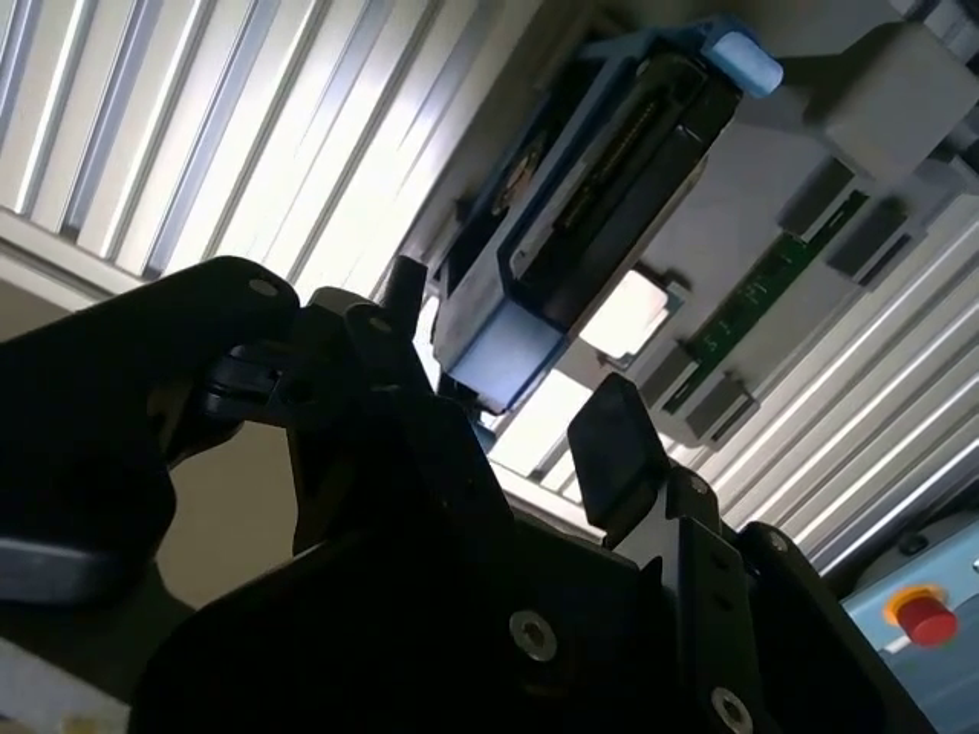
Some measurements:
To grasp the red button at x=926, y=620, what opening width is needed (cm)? 2.8 centimeters
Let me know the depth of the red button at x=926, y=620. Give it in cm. 35.9 centimeters
